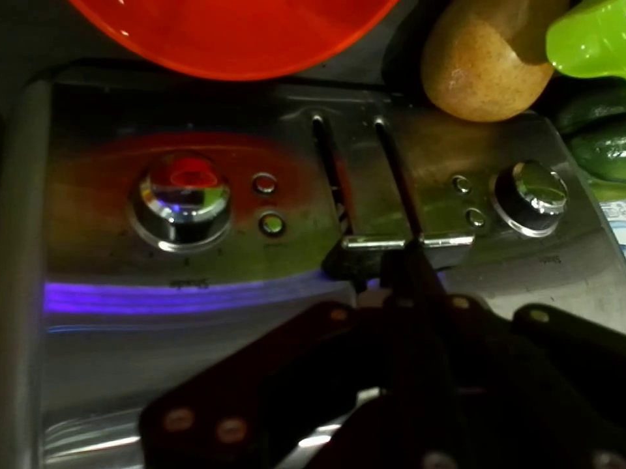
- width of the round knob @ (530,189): 3.3 centimetres
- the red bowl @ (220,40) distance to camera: 19.4 centimetres
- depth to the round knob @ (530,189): 22.2 centimetres
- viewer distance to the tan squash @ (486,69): 21.6 centimetres
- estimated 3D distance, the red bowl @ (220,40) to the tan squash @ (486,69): 11.8 centimetres
